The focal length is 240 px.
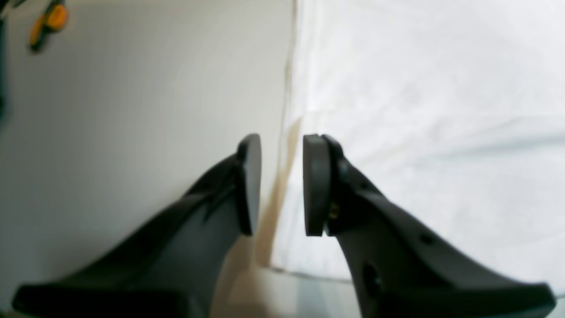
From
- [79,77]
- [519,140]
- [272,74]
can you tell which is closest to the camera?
[519,140]

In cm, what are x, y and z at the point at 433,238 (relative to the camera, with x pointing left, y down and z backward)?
(-3.7, 2.0, -6.1)

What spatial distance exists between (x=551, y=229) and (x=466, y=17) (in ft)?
0.482

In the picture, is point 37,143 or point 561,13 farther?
point 37,143

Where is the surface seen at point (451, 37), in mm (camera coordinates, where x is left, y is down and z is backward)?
(-118, -89, -170)

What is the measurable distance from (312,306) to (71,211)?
25.0 cm

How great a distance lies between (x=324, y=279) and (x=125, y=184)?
200mm

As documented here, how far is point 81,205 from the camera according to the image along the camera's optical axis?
0.235m

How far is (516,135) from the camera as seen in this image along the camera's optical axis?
0.475 feet

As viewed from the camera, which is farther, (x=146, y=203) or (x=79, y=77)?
(x=79, y=77)

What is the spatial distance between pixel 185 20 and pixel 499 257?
34.5 centimetres

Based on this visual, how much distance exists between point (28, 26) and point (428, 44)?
550 millimetres

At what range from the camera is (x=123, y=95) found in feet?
0.871

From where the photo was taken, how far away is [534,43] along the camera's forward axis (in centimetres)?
15.2

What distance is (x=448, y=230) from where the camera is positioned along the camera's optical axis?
0.141m

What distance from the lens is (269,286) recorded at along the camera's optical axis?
16.1cm

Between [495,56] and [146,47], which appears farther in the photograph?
[146,47]

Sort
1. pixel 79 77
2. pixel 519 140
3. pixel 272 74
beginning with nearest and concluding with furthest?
pixel 519 140 → pixel 272 74 → pixel 79 77

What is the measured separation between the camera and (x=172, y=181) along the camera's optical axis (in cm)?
21.1

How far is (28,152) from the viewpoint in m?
0.280

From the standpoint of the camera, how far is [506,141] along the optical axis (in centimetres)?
14.5

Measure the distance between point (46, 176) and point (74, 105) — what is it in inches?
3.39

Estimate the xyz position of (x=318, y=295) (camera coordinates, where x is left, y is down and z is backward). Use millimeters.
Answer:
(-20, 84, -151)
